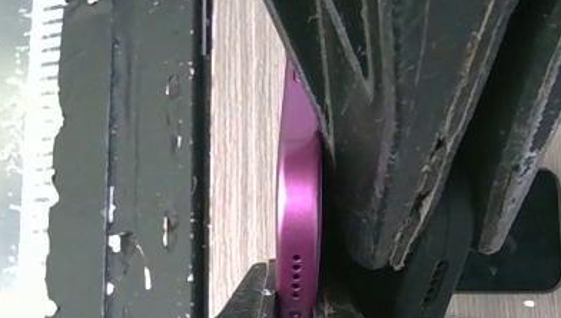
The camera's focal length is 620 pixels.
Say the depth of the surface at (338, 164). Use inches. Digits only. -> 4.3
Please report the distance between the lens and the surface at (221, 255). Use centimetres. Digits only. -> 39.0
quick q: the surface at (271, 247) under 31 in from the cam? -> Yes.
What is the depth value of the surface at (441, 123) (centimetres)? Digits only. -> 8.5
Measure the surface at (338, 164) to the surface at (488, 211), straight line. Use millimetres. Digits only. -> 27
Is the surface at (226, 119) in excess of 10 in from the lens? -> Yes.
